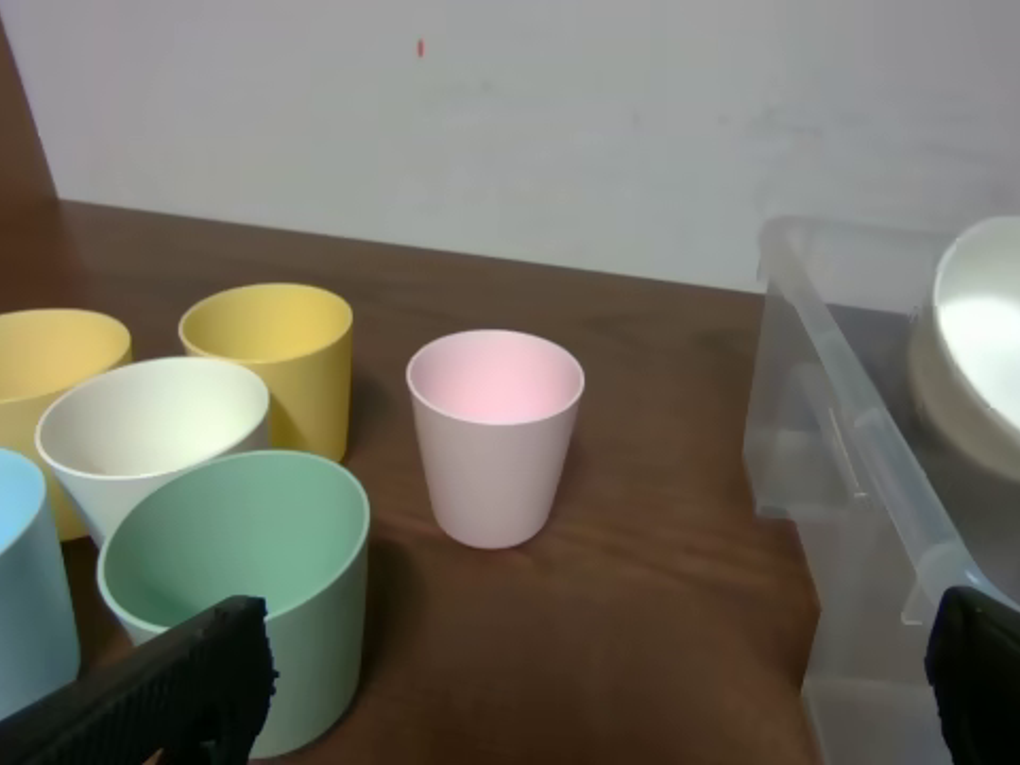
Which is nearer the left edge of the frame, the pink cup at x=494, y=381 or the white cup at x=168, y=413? the white cup
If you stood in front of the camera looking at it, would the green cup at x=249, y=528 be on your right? yes
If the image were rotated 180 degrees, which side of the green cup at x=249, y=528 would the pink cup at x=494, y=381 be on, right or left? left
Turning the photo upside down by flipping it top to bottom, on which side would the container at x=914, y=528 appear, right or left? right
